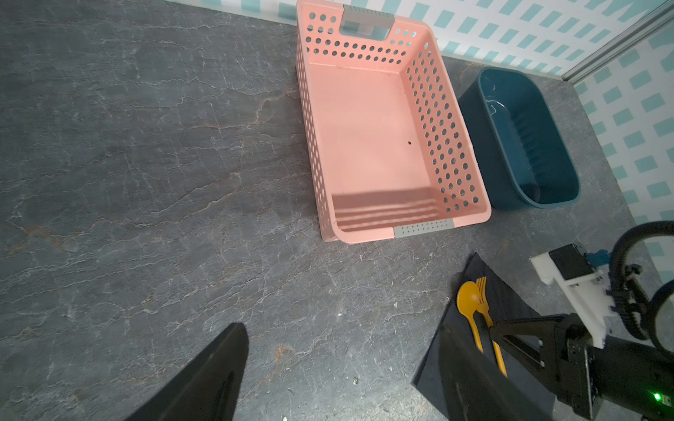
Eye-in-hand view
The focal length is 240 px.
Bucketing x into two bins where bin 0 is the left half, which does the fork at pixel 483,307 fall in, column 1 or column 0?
column 1

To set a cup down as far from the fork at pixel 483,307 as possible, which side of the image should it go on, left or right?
left

